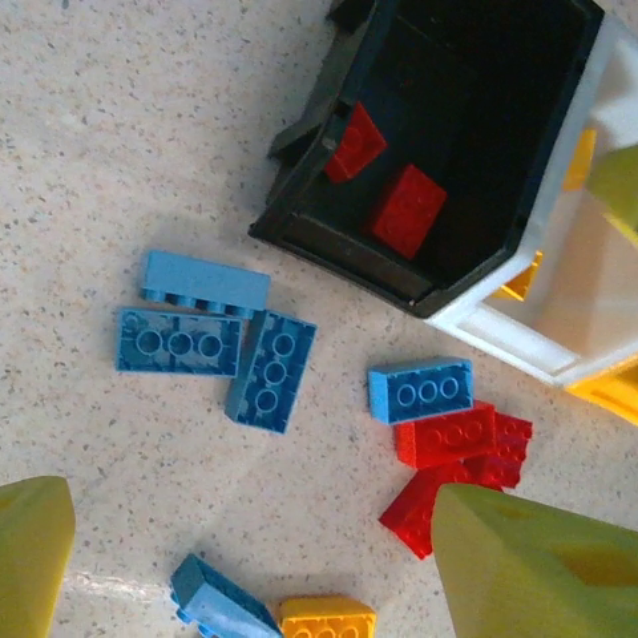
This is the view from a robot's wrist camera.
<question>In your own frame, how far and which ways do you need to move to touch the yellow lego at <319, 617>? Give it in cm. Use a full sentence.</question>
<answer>It needs 4.1 centimeters to the right, 22.3 centimeters down and 12.4 centimeters forward.</answer>
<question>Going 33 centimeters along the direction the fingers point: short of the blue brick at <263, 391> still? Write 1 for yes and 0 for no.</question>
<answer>0</answer>
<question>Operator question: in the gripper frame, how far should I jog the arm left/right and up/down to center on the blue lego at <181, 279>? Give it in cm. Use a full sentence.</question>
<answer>It's 3.5 centimeters to the left and 2.6 centimeters down in the gripper's frame.</answer>
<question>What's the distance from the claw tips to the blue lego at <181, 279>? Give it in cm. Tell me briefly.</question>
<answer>17.4 centimeters from the fingertips.</answer>
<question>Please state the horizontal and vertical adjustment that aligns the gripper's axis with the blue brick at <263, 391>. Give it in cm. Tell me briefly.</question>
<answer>Shift 0.6 centimeters to the right and 9.1 centimeters down.</answer>
